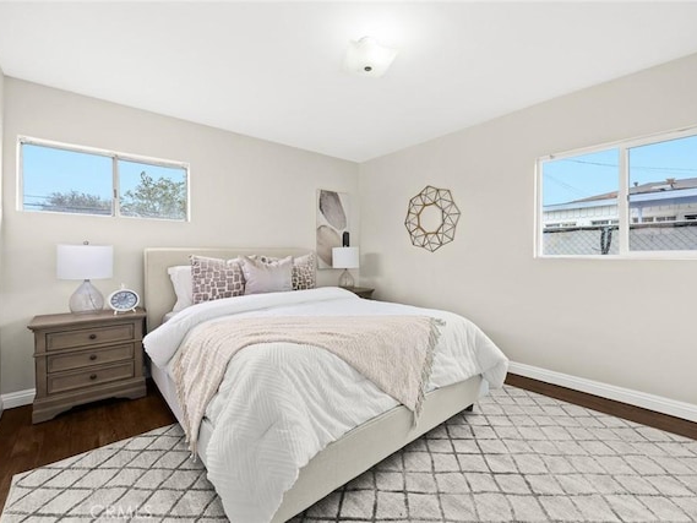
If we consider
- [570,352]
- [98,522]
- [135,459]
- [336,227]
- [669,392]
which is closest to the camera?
[98,522]

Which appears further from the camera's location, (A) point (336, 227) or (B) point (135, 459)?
(A) point (336, 227)

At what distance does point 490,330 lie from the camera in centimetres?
329

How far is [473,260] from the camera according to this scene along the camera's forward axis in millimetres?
3414

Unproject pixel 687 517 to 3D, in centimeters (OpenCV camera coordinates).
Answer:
(143, 108, 139)

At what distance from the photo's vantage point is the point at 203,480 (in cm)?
166

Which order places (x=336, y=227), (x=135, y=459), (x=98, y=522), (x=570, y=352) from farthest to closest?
(x=336, y=227)
(x=570, y=352)
(x=135, y=459)
(x=98, y=522)

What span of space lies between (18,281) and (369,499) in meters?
2.88

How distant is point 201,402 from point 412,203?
315 cm

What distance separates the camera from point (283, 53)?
221cm

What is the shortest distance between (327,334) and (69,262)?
2.04m

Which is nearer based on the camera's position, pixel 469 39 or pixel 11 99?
pixel 469 39

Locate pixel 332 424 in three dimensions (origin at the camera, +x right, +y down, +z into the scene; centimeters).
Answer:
(-7, 69, 142)

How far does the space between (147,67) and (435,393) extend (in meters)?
2.88

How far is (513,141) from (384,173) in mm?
1684

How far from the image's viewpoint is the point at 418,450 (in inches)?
74.7

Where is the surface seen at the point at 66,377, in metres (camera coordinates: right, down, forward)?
(-1.94, 0.80, 2.37)

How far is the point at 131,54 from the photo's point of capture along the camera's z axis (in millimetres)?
2221

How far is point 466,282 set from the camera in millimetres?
3484

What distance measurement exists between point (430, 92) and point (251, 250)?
2.28 m

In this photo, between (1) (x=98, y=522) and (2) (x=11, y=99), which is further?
(2) (x=11, y=99)

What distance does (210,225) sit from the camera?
11.3 feet

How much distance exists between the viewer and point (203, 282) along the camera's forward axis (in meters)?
2.81
